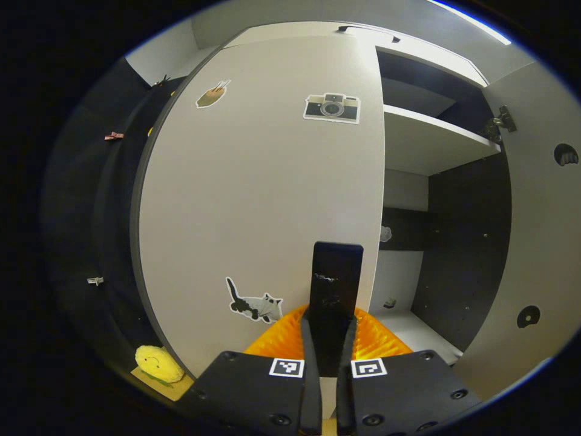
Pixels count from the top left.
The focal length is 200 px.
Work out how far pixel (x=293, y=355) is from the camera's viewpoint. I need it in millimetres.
about 73 mm
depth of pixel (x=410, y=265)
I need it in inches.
about 16.9 in
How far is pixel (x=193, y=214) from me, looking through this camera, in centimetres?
about 16.3 cm
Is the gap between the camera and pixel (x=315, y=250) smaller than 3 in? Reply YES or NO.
NO
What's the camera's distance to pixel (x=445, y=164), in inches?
about 11.6 in
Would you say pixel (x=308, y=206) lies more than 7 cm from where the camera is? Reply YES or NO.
YES
